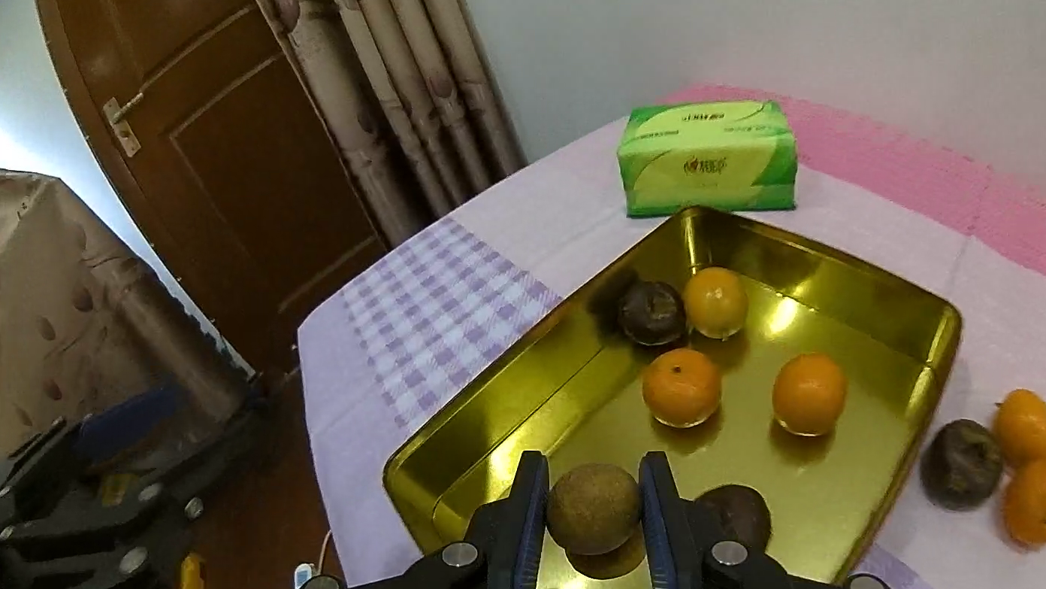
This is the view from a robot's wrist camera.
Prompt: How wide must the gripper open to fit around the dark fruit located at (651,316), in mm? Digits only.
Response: 36

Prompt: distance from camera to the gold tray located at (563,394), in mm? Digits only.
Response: 259

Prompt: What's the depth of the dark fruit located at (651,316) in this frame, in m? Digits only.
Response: 0.249

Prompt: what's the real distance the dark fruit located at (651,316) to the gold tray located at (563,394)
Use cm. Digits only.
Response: 6.5

